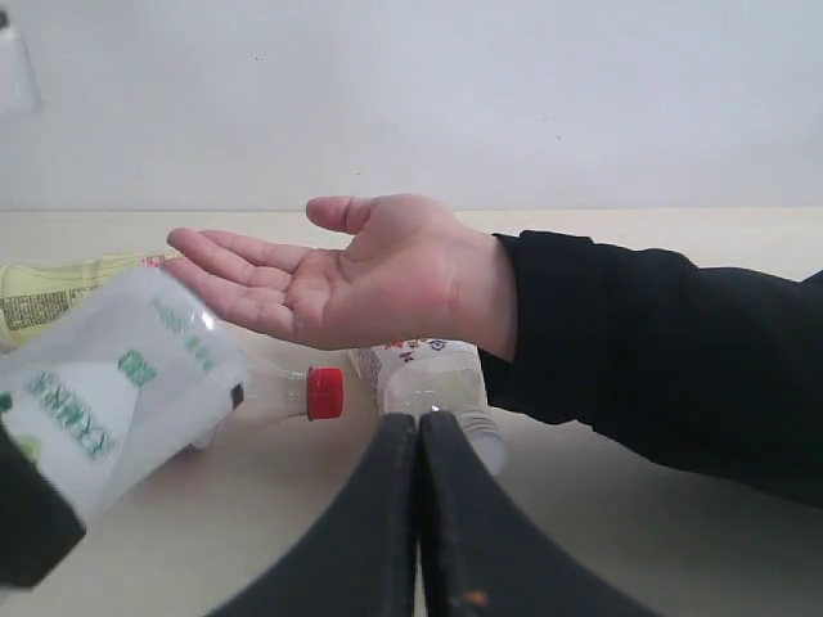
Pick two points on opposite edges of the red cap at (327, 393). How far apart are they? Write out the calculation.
Actual size ≈ 2.1 cm
Edges: (306, 393), (343, 393)
Size in pixels = 343 − 306 = 37 px
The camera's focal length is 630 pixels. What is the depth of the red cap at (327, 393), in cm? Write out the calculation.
Distance from the camera = focal length × actual size ÷ size in pixels = 630 × 2.1 ÷ 37 = 35.8 cm
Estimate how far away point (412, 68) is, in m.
0.606
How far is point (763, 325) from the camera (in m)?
0.245
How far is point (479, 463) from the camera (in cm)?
9.5
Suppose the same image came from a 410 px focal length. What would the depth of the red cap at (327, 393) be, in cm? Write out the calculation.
Distance from the camera = focal length × actual size ÷ size in pixels = 410 × 2.1 ÷ 37 = 23.3 cm
